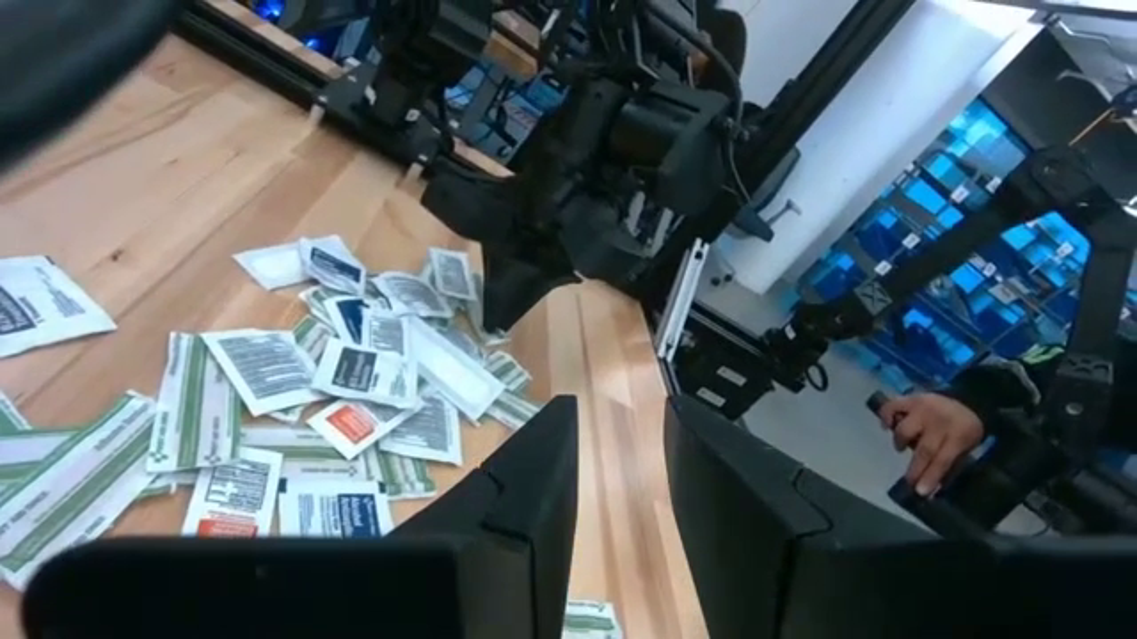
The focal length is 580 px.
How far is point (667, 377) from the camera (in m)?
0.599
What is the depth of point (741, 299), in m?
4.029
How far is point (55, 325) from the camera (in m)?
0.255
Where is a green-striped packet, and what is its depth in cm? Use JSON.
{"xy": [68, 499], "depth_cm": 20.8}
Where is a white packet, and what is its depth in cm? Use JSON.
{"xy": [48, 313], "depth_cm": 25.7}
